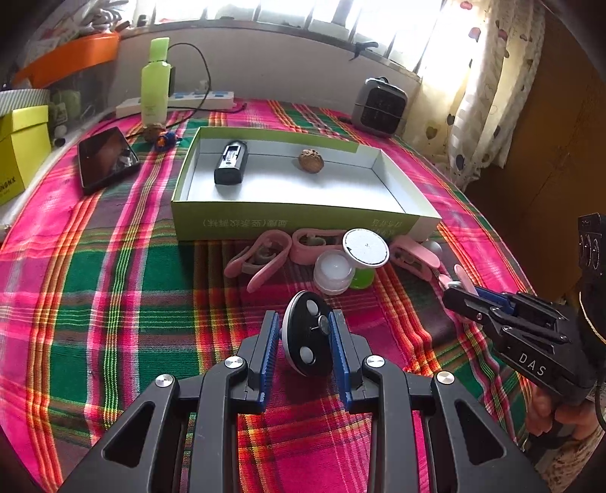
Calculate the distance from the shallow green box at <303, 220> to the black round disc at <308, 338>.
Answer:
8.8 centimeters
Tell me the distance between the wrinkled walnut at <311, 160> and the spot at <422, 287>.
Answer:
17.5 centimeters
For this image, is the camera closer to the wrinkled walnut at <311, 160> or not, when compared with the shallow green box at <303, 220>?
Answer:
no
